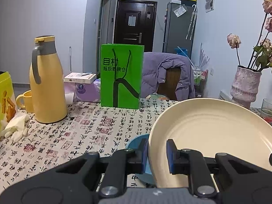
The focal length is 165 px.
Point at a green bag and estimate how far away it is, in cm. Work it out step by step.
Pixel: (121, 76)
Opposite edges: (100, 75), (141, 77)
Size in pixels = sqrt((141 - 100)^2 + (77 - 75)^2) = 41 px
Real size ≈ 17.8 cm
Depth = focal length * real size / size in pixels = 165 * 17.8 / 41 = 71.6 cm
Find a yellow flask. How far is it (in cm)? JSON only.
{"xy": [47, 83], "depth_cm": 47.5}
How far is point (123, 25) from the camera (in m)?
4.565
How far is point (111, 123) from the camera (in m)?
0.587
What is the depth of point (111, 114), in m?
0.646
